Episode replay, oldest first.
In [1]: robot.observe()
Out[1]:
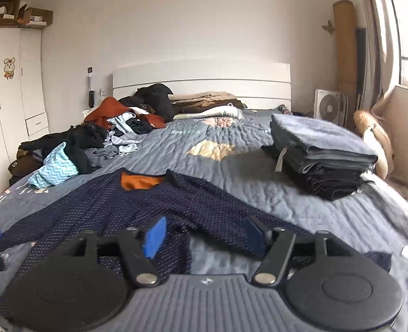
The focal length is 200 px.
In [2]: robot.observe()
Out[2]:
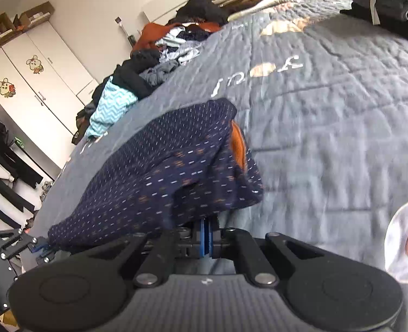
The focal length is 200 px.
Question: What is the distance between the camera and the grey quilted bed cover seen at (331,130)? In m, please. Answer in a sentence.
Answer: Along the camera's viewing axis, the grey quilted bed cover seen at (331,130) is 0.190 m out.

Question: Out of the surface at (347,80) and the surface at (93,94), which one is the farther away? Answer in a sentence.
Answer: Of the two, the surface at (347,80) and the surface at (93,94), the farther is the surface at (93,94).

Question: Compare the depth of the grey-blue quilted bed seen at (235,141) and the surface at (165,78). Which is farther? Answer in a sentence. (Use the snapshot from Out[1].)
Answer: Comparing how far the grey-blue quilted bed seen at (235,141) and the surface at (165,78) are from the camera, the farther is the surface at (165,78).

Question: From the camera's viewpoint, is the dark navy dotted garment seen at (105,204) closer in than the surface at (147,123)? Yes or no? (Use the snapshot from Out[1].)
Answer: yes

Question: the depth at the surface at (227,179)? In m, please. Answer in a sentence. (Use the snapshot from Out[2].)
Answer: The z-distance from the camera to the surface at (227,179) is 0.134 m.

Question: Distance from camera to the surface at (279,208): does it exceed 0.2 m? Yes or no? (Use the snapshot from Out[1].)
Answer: yes

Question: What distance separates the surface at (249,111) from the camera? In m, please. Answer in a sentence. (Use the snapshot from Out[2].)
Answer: The surface at (249,111) has a depth from the camera of 0.290 m.

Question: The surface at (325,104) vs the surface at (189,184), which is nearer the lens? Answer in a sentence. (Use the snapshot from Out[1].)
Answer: In the comparison between the surface at (325,104) and the surface at (189,184), the closer to the camera is the surface at (189,184).

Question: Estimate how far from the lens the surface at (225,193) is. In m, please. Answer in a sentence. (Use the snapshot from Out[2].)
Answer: The surface at (225,193) lies at roughly 0.128 m from the camera.

